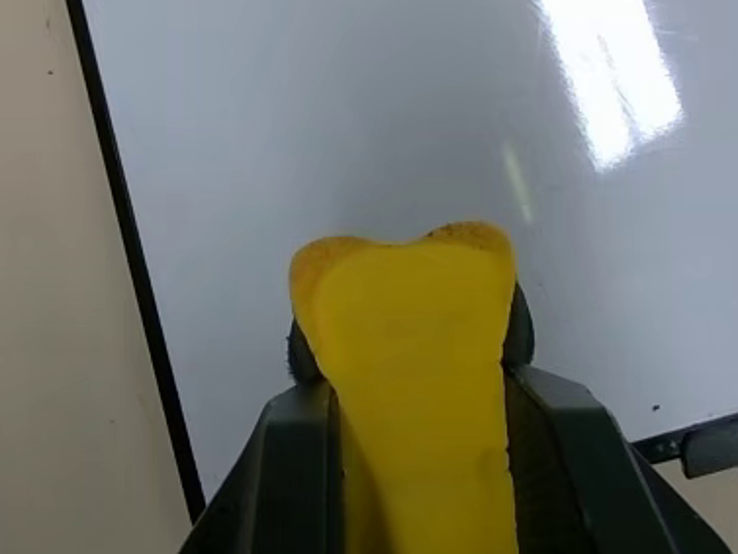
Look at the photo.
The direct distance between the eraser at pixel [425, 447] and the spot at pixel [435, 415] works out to 0.4 cm.
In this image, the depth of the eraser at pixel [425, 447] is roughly 8.6 cm.
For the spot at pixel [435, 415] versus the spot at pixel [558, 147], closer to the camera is the spot at pixel [435, 415].
